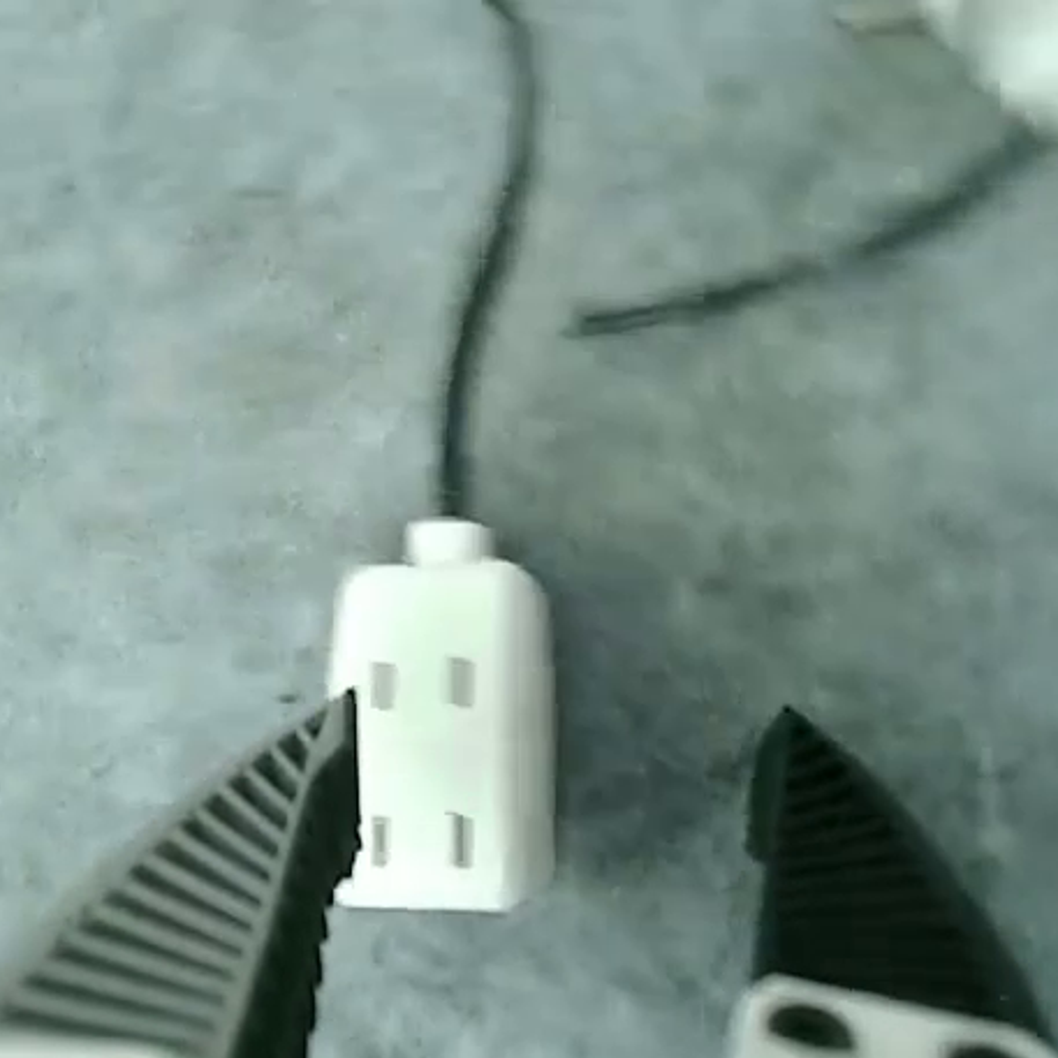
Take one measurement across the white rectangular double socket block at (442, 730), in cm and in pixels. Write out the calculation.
Real size ≈ 5.7 cm
Endpoints: (442, 519), (442, 908)
Size in pixels = 908 − 519 = 389 px
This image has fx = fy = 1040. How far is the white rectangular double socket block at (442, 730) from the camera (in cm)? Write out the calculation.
Depth = focal length × real size / size in pixels = 1040 × 5.7 / 389 = 15.2 cm
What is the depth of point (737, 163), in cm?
17.0
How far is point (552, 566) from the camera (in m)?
0.168
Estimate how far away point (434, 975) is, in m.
0.163
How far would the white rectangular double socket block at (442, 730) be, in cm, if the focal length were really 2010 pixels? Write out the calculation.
Depth = focal length × real size / size in pixels = 2010 × 5.7 / 389 = 29.5 cm
